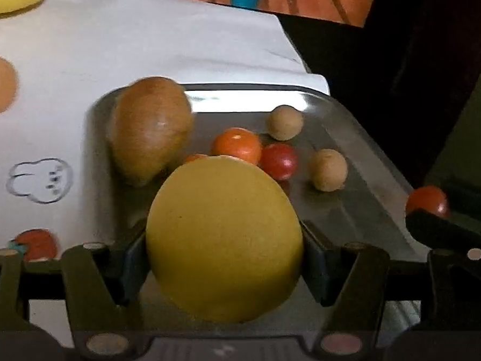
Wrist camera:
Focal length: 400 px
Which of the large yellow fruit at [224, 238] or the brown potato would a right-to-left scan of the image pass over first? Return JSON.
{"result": "the large yellow fruit"}

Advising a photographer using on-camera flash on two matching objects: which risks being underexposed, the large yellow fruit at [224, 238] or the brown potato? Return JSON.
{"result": "the brown potato"}

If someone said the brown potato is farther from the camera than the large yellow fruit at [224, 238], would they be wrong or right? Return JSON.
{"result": "right"}

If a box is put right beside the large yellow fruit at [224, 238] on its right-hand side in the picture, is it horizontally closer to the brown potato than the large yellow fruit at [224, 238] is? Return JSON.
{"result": "no"}

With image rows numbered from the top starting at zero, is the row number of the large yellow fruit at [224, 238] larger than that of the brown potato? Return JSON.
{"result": "yes"}

